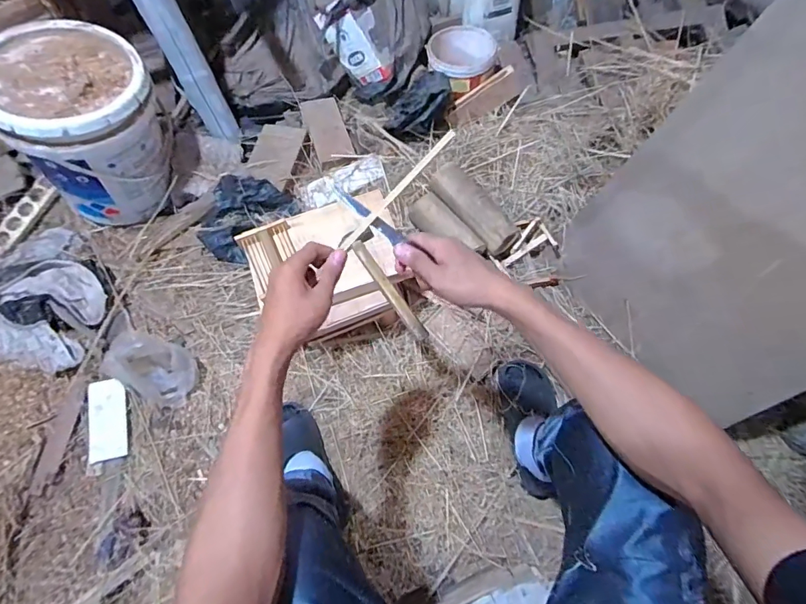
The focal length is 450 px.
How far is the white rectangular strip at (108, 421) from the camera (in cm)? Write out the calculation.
Edge pixels: (107, 379), (108, 460)
True span ≈ 16.6 cm
Apparent span = √((108 − 107)² + (460 − 379)²) = 81 px
Distance from the camera = focal length × true span / apparent span = 450 × 16.6 / 81 = 92.2 cm
